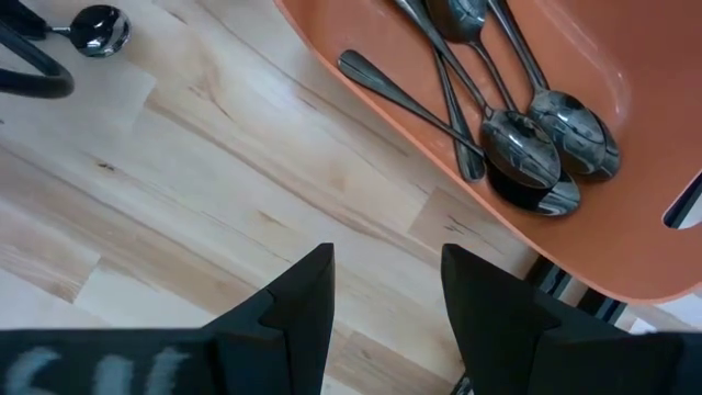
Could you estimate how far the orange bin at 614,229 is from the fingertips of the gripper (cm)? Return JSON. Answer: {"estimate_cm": 20.1}
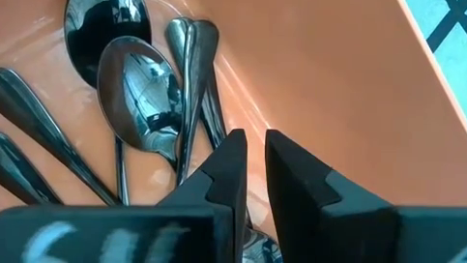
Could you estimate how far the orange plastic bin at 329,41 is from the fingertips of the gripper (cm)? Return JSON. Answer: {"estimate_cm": 5.6}
